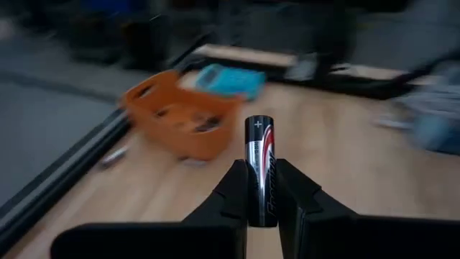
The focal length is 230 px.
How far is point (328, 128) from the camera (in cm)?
47.9
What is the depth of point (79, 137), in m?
1.668
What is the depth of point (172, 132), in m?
0.377
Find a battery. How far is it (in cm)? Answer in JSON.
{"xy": [259, 129], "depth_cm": 10.3}
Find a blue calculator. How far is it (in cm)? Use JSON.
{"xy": [224, 81], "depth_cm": 57.3}
